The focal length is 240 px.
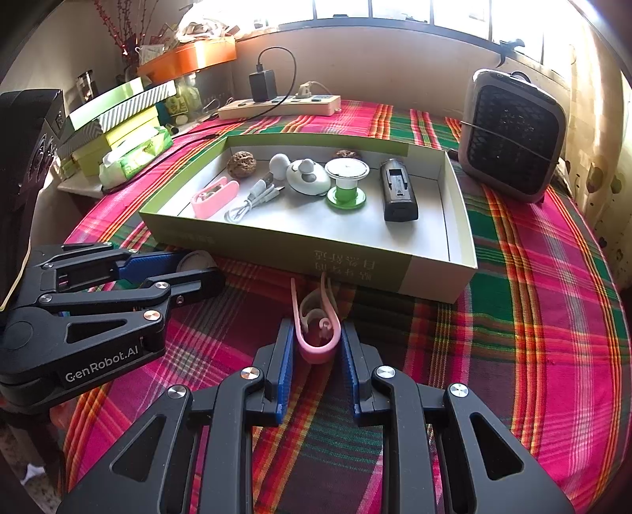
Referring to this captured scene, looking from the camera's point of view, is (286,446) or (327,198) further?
(327,198)

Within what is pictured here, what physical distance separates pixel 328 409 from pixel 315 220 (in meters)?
0.134

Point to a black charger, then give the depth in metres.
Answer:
[262, 85], 0.374 metres

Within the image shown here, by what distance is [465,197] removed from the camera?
0.655ft

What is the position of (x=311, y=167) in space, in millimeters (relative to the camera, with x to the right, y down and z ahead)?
(-2, -82, 195)

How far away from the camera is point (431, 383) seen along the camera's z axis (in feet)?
0.344

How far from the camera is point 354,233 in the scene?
174mm

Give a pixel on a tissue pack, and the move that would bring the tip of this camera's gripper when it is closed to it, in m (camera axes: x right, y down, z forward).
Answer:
[138,154], offset (-0.291, -0.219, 0.164)

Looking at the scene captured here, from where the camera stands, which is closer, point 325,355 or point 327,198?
point 325,355

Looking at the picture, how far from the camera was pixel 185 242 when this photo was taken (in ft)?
0.553

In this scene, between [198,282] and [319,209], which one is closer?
[198,282]

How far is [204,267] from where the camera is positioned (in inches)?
5.65

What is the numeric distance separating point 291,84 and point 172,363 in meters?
0.654

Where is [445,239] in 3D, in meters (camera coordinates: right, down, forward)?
(0.099, -0.020, 0.164)

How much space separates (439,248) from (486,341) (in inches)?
2.89

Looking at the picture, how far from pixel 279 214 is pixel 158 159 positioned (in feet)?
1.002

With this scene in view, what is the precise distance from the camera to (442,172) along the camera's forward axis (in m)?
0.193

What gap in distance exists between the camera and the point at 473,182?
0.217 m

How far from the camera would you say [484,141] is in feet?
0.595
